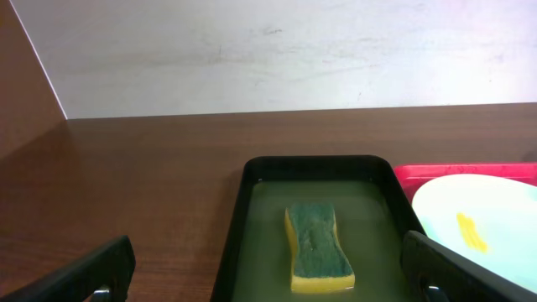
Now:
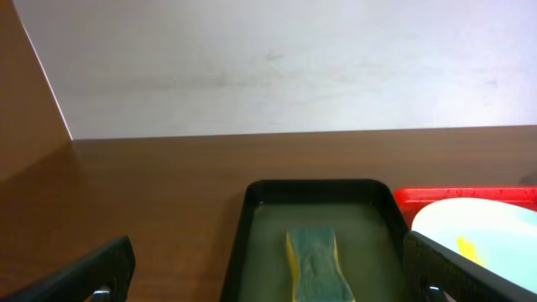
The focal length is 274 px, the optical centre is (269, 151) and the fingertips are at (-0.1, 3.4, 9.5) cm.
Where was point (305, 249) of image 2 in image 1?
[304, 224]
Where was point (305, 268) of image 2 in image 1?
[304, 242]
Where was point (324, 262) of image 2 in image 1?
[323, 236]
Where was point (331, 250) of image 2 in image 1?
[330, 225]
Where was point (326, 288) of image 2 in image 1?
[325, 262]
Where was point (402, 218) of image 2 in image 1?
[402, 194]
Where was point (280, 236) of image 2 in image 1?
[279, 212]
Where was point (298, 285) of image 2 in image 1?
[297, 260]
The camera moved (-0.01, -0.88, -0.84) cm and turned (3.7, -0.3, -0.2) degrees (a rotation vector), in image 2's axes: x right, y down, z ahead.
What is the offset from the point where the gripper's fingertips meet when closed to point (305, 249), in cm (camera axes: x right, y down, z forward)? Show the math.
In image 1: (304, 224)
Lens distortion: small
Without the rotation = (304, 224) rotated by (-3.7, 0.3, 0.2) degrees = (306, 243)
Shift in y = 243 - 249 = -6 px, too small to triangulate
Depth ~ 28.7 cm
Right of the camera = (x - centre x) * depth / focal length = (305 - 269) * 28.7 / 274 = 3.8 cm
Down from the camera = (y - centre y) * depth / focal length = (249 - 151) * 28.7 / 274 = 10.3 cm
From the fingertips = (right, down, depth) - fingertips = (3.8, 10.3, 28.7) - (-0.1, 3.4, 9.5) = (3.9, 6.9, 19.2) cm
Between the fingers? no
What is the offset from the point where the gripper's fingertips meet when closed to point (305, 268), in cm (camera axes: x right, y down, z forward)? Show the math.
In image 1: (304, 242)
Lens distortion: small
Without the rotation = (304, 242) rotated by (-3.7, 0.3, 0.2) degrees = (306, 262)
Shift in y = 262 - 268 = -6 px, too small to triangulate
Depth ~ 26.6 cm
Right of the camera = (x - centre x) * depth / focal length = (305 - 269) * 26.6 / 274 = 3.5 cm
Down from the camera = (y - centre y) * depth / focal length = (268 - 151) * 26.6 / 274 = 11.4 cm
From the fingertips = (right, down, depth) - fingertips = (3.5, 11.4, 26.6) - (-0.1, 3.4, 9.5) = (3.6, 8.0, 17.1) cm
Between the fingers? no
